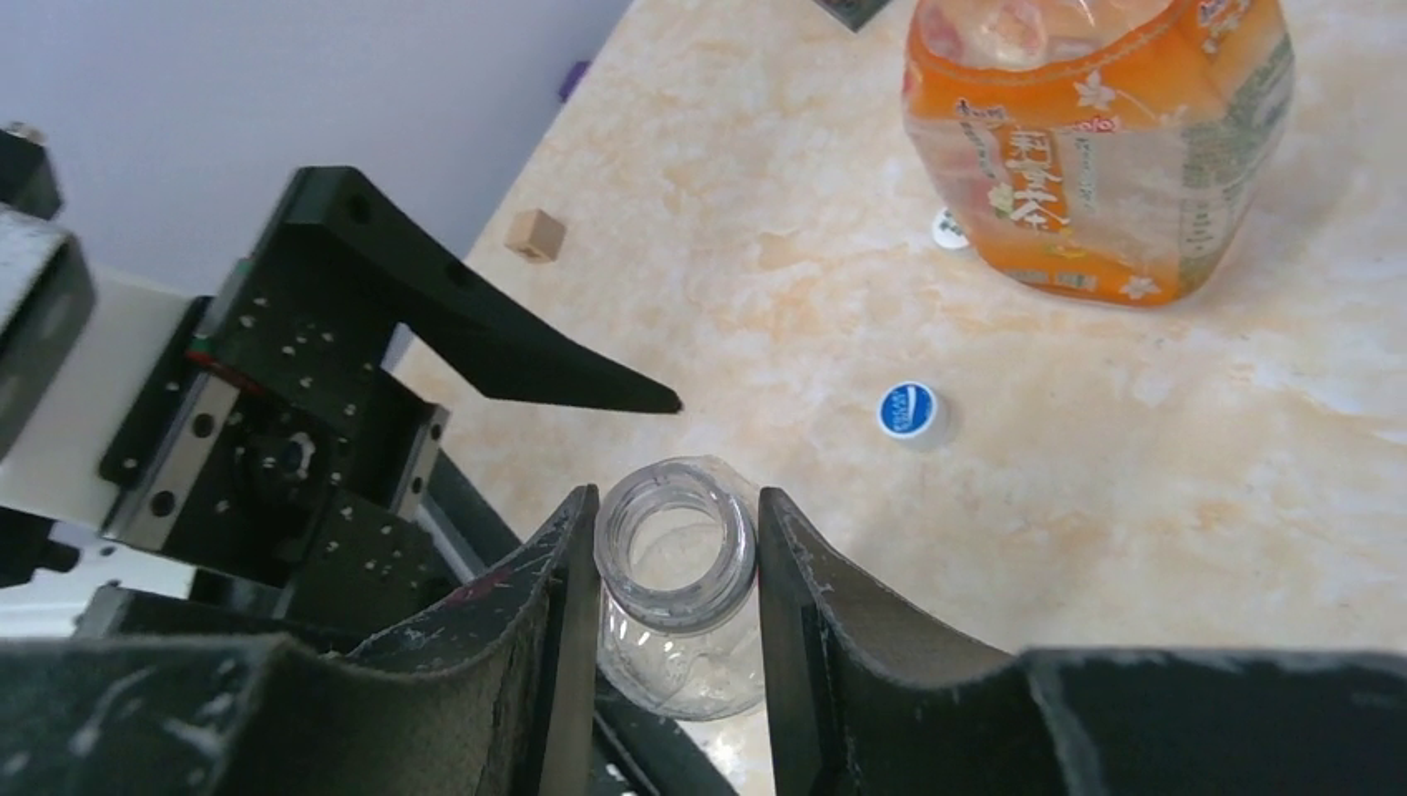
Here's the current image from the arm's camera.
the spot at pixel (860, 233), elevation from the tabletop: 0.0 centimetres
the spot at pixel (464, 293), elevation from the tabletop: 21.1 centimetres
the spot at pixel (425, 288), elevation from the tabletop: 22.1 centimetres
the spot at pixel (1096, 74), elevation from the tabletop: 13.9 centimetres
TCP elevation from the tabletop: 20.0 centimetres
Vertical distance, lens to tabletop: 31.6 centimetres
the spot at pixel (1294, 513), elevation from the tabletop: 0.0 centimetres
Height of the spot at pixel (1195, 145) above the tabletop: 10.3 centimetres
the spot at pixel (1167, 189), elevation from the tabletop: 8.1 centimetres
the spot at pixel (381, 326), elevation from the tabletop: 22.0 centimetres
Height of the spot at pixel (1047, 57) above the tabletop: 14.4 centimetres
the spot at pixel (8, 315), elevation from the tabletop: 29.7 centimetres
